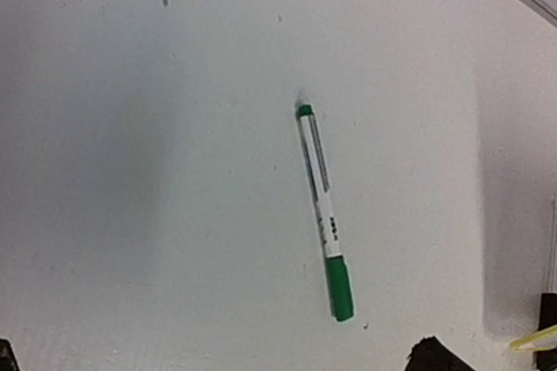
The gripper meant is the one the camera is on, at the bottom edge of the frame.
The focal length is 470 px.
[request] How far is the marker at (334, 263) from where the picture was taken? Answer in millimeters.
[reply] 282
[request] how far left-right is the marker at (334, 263) relative to the hand
Answer in millimeters.
[reply] right by 73
